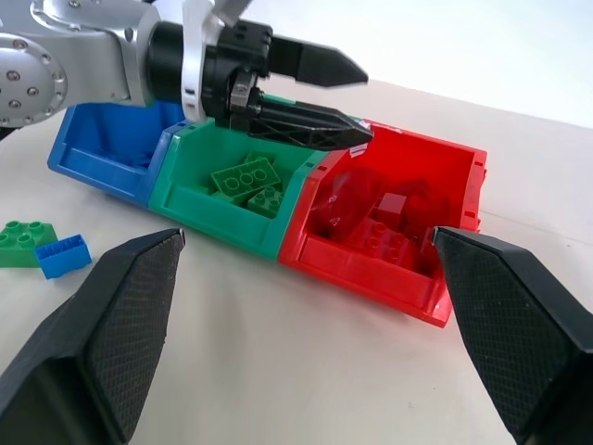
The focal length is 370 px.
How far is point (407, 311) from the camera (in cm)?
24.8
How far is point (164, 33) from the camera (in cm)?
20.7
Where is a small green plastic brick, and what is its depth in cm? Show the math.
Location: (21, 238)
Endpoints: (28, 223), (28, 267)
Size in the image = 267 - 223 = 44 px
Actual size ~ 3.3 cm
Depth = focal length * actual size / size in the image = 370 * 3.3 / 44 = 27.8 cm
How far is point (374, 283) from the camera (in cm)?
25.7
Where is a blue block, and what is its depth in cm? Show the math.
Location: (67, 255)
Endpoints: (57, 241), (69, 271)
Size in the image = sqrt((69 - 57)**2 + (271 - 241)**2) = 32 px
Actual size ~ 2.4 cm
Depth = focal length * actual size / size in the image = 370 * 2.4 / 32 = 27.8 cm
